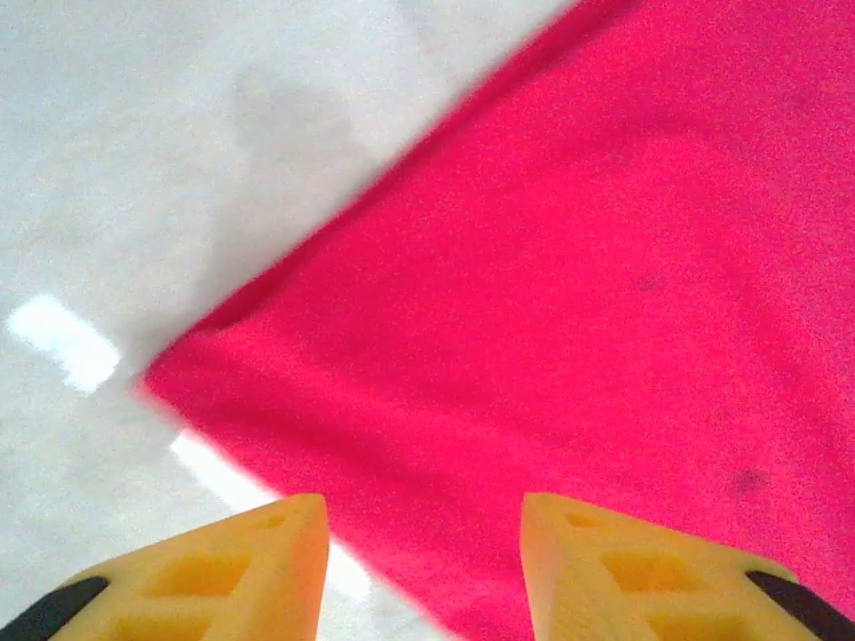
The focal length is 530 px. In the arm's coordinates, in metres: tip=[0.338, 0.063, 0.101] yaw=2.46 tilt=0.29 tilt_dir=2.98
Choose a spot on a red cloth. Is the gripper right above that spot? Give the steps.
Red cloth: at (589, 299)
Going straight down, the gripper lands at: (357, 356)
Error right in the picture ≈ 0.080 m
Error up in the picture ≈ 0.014 m
Picture right, in the arm's axes = (cos(yaw), sin(yaw)) = (cos(2.46), sin(2.46)) = (-0.777, 0.630)
Picture up, in the arm's axes = (-sin(yaw), cos(yaw)) = (-0.630, -0.777)
Move = error right × picture right + error up × picture up = 0.080 × (-0.777, 0.630) + 0.014 × (-0.630, -0.777) = (-0.071, 0.040) m
Target = tip + move = (0.338, 0.063) + (-0.071, 0.040) = (0.267, 0.103) m
Length of the move = √((-0.071)² + 0.040²) = 0.081 m
Lined up (within 0.02 m)? 0.081 ≥ 0.02, so no
